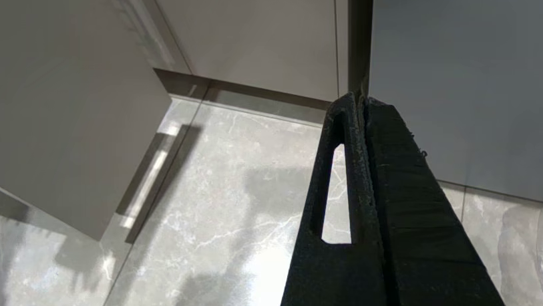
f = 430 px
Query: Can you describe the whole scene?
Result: A black gripper with a long slot in one jaw points toward smooth grey cabinet panels. Below is a pale, marble-patterned floor with glossy reflections and soft shadows. One panel on the left stands at an angle, like an open door.
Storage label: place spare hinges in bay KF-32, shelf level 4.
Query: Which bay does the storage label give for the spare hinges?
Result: The spare hinges should go in bay KF-32.
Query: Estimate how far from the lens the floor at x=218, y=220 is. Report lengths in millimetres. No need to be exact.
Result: About 837 mm
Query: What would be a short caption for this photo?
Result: Black gripper beside grey cabinet panels
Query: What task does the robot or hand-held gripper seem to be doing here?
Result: Opening or closing a cabinet door
